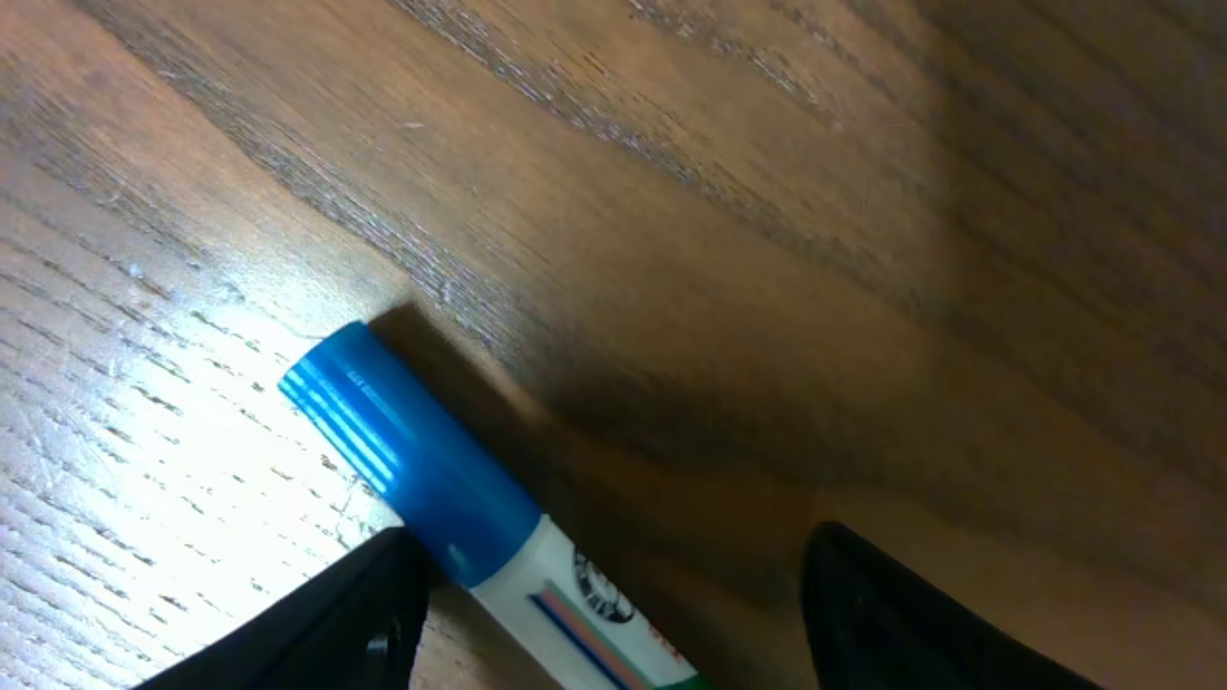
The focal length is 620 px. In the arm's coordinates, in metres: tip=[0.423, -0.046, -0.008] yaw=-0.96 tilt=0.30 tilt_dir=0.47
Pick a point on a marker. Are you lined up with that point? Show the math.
Marker: pixel (505, 552)
Where the gripper would land: (606, 570)
Gap right in the picture ≈ -0.014 m
Gap up in the picture ≈ 0.008 m
Picture right, in the arm's axes = (cos(yaw), sin(yaw)) = (cos(-0.96), sin(-0.96)) = (0.574, -0.819)
Picture up, in the arm's axes = (-sin(yaw), cos(yaw)) = (0.819, 0.574)
Move = gap right × picture right + gap up × picture up = -0.014 × (0.574, -0.819) + 0.008 × (0.819, 0.574) = (-0.001, 0.016) m
New position = tip + move = (0.423, -0.046) + (-0.001, 0.016) = (0.422, -0.030) m
Length of the move = √((-0.001)² + 0.016²) = 0.016 m
Lined up (within 0.02 m)? 0.016 < 0.02, so yes
